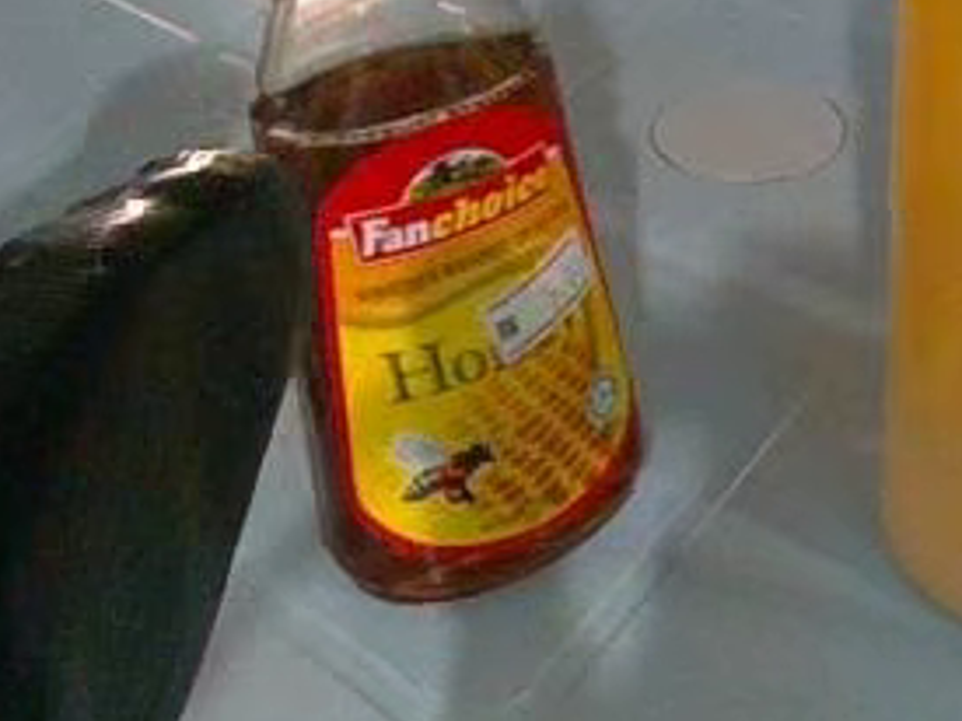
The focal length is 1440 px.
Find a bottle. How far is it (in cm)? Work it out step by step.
Pixel: (474, 400)
Edges: (260, 75), (529, 29)
Size in pixels = √((529 - 260)² + (75 - 29)²) = 273 px
Physical size ≈ 4.0 cm
Depth = focal length · physical size / size in pixels = 1440 · 4.0 / 273 = 21.1 cm
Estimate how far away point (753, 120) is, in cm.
37.7
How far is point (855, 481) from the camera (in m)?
0.262
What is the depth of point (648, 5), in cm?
44.4
